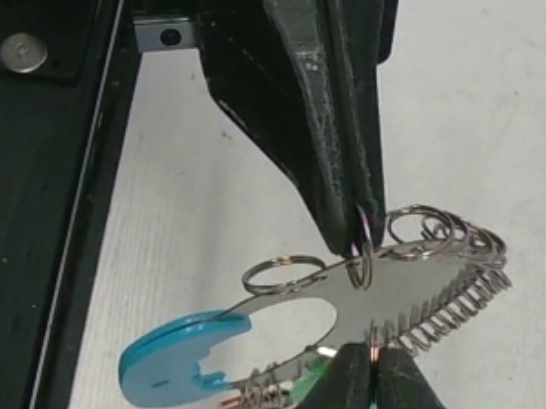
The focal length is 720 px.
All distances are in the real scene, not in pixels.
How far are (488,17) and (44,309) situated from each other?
0.380 metres

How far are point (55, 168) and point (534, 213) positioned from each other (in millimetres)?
323

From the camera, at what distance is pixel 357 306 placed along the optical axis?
18.9cm

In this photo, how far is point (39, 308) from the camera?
459 mm

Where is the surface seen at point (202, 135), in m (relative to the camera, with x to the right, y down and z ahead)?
(-0.045, -0.046, 0.505)

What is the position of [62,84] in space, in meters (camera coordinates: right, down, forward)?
(-0.137, -0.078, 0.515)

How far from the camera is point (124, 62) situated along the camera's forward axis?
527 mm

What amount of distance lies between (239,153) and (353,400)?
0.394 meters

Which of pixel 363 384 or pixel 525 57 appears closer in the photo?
pixel 363 384

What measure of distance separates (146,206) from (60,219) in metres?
0.053

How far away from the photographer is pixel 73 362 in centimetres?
44.7

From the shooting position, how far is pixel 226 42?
0.208m

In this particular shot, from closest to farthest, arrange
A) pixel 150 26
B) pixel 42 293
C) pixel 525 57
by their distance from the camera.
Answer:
pixel 150 26
pixel 42 293
pixel 525 57

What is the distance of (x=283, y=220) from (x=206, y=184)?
0.056m

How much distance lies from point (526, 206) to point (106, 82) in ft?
0.993

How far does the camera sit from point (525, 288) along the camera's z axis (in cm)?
46.5

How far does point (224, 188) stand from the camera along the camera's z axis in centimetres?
49.1

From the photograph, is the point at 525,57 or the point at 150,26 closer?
the point at 150,26

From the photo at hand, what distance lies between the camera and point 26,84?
0.515m

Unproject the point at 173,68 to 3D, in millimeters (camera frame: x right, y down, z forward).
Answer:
(-66, -93, 525)

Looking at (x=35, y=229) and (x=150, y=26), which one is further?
(x=35, y=229)

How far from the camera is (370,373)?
0.437 ft

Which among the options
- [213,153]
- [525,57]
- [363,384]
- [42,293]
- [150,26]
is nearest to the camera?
[363,384]
